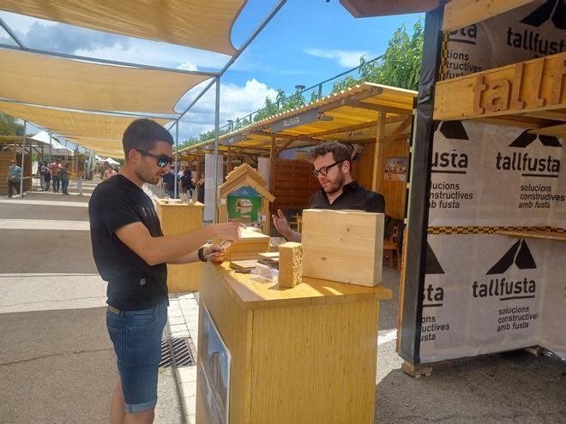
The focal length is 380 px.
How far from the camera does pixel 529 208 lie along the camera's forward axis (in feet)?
12.9

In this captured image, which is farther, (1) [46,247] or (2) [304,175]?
(2) [304,175]

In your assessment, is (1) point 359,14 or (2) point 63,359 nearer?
(1) point 359,14

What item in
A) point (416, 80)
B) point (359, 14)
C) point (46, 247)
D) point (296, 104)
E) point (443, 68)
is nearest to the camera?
point (359, 14)

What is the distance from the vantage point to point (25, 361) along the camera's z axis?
3.47m

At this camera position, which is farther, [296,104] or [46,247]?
[296,104]

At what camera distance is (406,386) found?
3.44 m

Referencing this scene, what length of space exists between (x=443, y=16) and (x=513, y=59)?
1.04m

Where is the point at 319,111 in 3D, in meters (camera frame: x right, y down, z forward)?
(0.60, -1.65, 6.22)

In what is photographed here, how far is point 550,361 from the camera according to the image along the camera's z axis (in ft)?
13.3

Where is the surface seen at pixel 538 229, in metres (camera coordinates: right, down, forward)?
(2.70, 0.18, 4.00)

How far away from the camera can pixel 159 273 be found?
2025 mm

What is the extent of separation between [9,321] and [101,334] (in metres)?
1.17

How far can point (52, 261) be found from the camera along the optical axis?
7164 millimetres

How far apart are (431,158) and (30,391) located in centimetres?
385

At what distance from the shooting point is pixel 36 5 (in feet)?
11.7

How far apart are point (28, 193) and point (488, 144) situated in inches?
975

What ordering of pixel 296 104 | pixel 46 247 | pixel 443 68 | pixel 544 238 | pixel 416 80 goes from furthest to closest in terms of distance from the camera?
pixel 296 104, pixel 416 80, pixel 46 247, pixel 544 238, pixel 443 68

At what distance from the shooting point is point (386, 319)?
509cm

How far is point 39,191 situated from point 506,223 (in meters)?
27.0

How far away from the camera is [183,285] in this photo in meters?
5.83

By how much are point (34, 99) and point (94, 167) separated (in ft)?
174

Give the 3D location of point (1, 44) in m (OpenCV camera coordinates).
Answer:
(-3.17, -1.89, 4.25)
